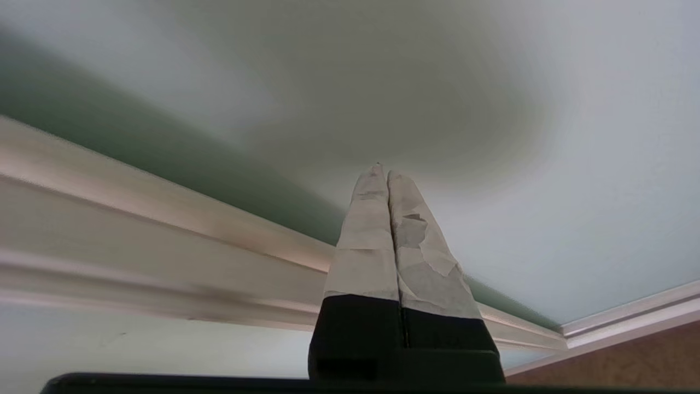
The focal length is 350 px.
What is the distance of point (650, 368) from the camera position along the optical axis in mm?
659

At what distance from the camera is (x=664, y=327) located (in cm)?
62.7

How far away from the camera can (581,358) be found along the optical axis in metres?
0.699
